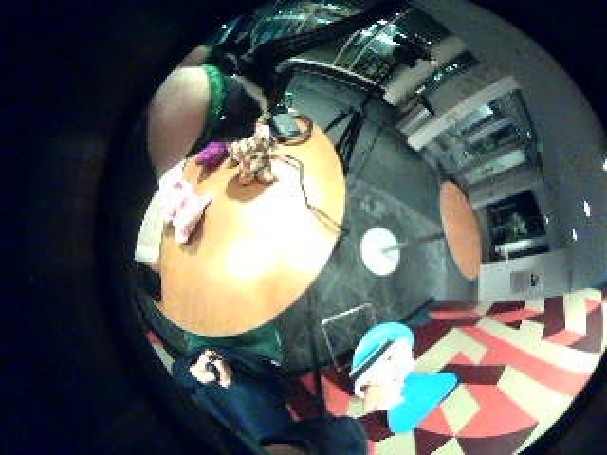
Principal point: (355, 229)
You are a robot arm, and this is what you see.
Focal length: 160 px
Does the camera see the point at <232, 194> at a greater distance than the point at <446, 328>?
no
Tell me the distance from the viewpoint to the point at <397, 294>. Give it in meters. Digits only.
2.08
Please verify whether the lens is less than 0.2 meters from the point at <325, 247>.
no
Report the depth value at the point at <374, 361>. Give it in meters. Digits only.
0.64
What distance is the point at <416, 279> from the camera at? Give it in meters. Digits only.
2.33
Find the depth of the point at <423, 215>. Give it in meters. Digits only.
2.85
